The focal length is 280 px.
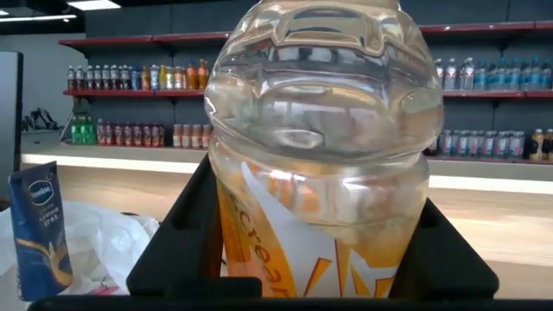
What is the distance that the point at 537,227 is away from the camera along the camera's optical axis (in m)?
0.467

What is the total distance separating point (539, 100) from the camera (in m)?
1.575

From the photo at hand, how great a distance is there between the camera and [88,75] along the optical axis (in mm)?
1782

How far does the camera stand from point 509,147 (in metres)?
1.584

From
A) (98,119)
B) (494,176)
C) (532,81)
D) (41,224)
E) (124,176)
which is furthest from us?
(98,119)

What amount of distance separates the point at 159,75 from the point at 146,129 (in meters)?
0.370

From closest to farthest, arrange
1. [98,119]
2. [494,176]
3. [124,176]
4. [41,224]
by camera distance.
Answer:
[41,224], [494,176], [124,176], [98,119]

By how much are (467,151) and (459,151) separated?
4.1cm

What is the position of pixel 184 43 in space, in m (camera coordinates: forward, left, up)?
(1.860, 0.594, 0.740)

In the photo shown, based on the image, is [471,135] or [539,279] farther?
[471,135]

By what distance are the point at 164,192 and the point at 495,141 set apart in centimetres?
181.2

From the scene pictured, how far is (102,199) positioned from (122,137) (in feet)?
4.623

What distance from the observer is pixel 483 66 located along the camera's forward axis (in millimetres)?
1586

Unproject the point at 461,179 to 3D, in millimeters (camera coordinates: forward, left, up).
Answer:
(409, -275, -35)

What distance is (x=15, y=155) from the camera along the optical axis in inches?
21.88

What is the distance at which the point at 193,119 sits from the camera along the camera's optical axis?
201.3cm

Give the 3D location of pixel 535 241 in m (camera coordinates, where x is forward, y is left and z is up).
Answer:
(0.470, -0.441, -0.146)

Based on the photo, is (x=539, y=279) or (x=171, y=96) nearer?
(x=539, y=279)

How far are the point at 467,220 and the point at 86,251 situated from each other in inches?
24.70

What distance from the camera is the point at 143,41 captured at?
183.0 cm

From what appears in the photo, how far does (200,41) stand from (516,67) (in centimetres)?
186.4

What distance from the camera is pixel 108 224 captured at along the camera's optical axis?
44.4 centimetres
